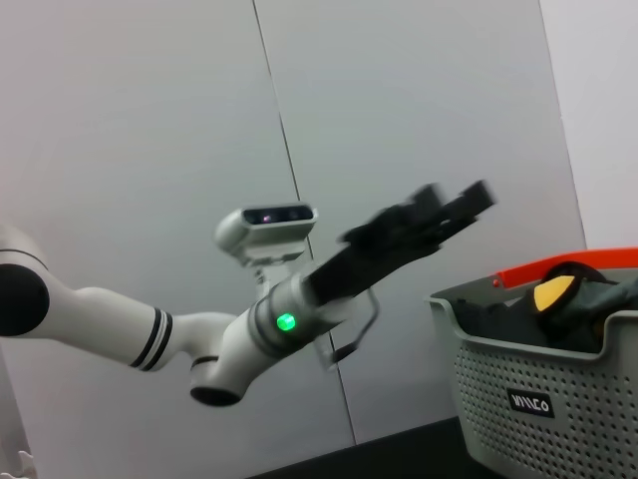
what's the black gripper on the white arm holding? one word nothing
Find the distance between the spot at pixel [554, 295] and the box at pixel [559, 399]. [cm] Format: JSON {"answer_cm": 11.4}
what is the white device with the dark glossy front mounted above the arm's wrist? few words a camera
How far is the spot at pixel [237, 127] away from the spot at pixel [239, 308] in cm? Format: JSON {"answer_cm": 24.6}
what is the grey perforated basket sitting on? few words a black surface
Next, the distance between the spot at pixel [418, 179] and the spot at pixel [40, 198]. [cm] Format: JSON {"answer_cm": 50.4}
